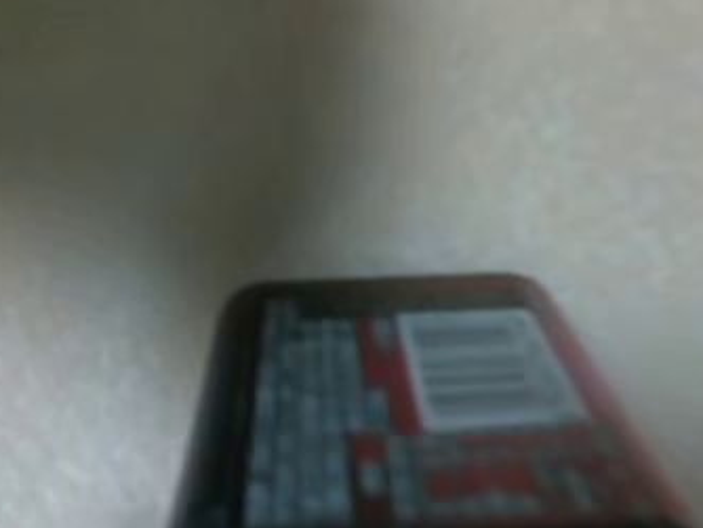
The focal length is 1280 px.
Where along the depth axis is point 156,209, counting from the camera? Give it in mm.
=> 156
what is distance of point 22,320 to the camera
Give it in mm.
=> 159
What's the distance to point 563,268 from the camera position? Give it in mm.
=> 160
